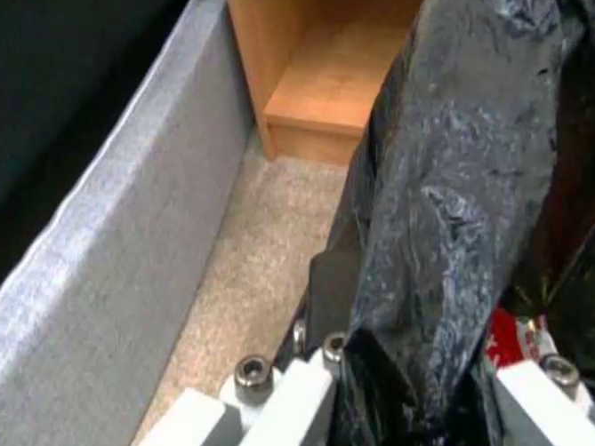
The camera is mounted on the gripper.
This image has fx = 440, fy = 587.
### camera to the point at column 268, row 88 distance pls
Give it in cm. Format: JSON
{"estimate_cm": 62.4}

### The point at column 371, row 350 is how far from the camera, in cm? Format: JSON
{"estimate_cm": 9.4}

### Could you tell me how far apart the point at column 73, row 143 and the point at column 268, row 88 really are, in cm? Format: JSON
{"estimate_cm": 27.3}

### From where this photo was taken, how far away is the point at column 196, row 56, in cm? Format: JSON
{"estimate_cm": 52.6}

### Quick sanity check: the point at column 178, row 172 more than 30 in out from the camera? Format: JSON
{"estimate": false}

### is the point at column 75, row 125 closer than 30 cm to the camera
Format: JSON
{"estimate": false}

